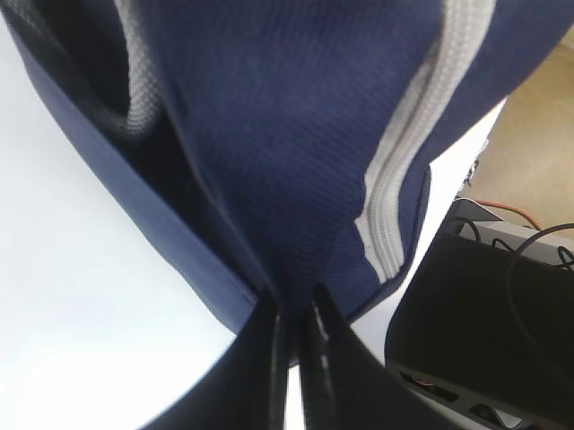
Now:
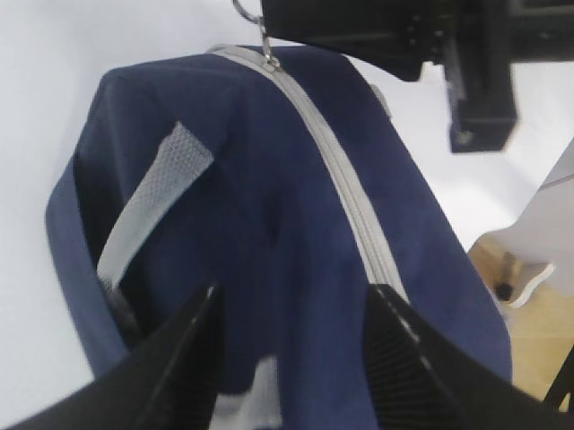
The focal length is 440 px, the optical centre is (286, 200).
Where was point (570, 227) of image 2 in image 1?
out of view
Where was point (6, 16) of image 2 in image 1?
out of view
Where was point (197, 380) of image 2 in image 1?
on the gripper
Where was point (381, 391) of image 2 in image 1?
on the gripper
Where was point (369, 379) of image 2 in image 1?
on the gripper
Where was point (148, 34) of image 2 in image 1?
out of view
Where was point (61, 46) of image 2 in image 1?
out of view
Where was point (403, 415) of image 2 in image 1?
on the gripper
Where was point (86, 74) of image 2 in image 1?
out of view
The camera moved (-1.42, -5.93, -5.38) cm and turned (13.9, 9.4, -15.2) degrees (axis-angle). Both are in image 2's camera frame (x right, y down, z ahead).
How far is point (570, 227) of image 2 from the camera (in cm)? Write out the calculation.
Same point in image 1: out of view, so can't triangulate
Estimated depth ≈ 114.2 cm
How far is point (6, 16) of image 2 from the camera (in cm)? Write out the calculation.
Same point in image 1: out of view, so can't triangulate
Estimated depth ≈ 35.6 cm
